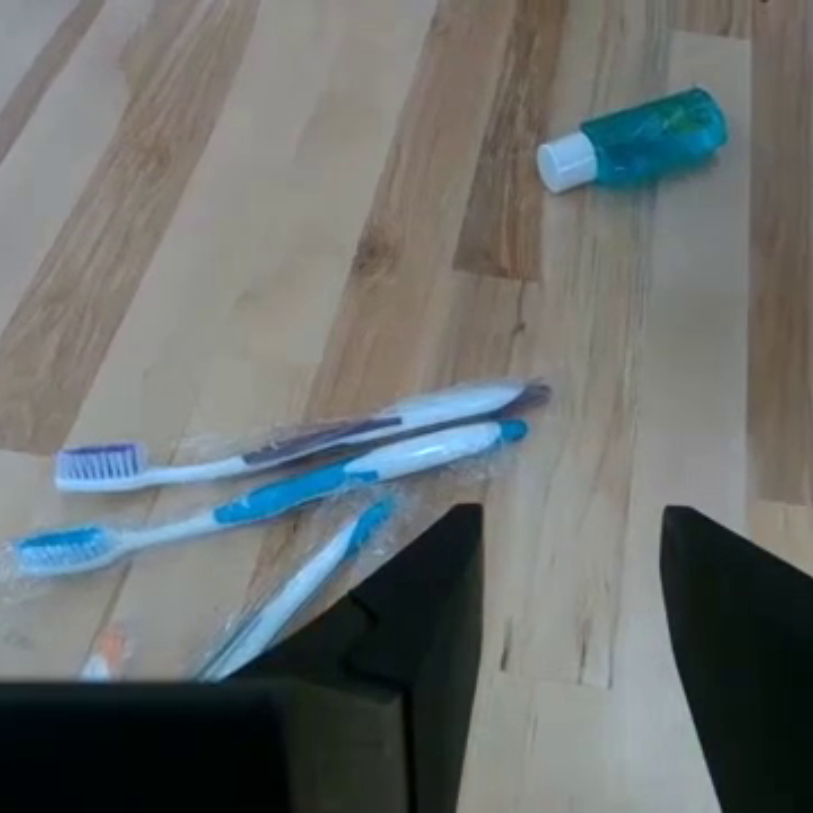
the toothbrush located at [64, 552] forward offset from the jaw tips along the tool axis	12 cm
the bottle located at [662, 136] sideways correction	Right 6 cm
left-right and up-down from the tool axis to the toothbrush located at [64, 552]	Left 16 cm, down 8 cm
